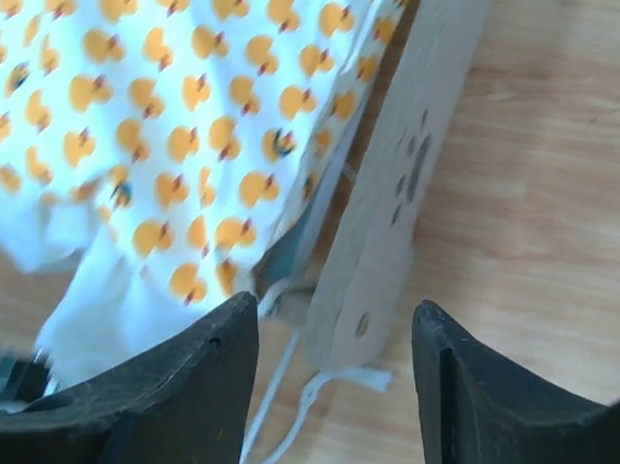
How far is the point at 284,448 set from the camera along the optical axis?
35.1 cm

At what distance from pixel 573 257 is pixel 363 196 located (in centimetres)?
17.8

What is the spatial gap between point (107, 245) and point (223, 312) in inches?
4.90

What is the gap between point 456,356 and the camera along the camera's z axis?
93 millimetres

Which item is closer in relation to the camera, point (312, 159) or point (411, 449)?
point (312, 159)

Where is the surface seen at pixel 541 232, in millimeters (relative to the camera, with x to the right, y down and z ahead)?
(150, 0, 329)

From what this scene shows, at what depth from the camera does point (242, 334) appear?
0.13 m

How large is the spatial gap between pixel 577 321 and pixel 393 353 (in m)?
0.12

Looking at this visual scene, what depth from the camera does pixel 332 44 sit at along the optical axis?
0.794ft

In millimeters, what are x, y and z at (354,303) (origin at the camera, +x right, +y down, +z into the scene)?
(21, 32, 237)

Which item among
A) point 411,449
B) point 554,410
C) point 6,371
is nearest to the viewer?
point 554,410

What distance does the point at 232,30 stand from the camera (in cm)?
23.7

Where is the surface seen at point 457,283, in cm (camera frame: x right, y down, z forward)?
(9.7, 3.4, 33.9)

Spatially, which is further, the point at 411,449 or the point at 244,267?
the point at 411,449

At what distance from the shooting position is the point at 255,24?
0.24m

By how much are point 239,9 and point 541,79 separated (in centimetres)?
21.7

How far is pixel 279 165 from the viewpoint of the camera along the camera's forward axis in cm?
23.0

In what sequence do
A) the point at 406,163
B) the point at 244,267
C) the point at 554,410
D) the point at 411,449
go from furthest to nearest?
the point at 411,449
the point at 406,163
the point at 244,267
the point at 554,410

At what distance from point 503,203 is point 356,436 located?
18.0cm

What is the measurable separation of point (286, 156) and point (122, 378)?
0.15 m

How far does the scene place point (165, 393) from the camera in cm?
8.2

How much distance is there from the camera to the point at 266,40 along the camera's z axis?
23.8cm

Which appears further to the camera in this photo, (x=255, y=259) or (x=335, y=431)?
(x=335, y=431)
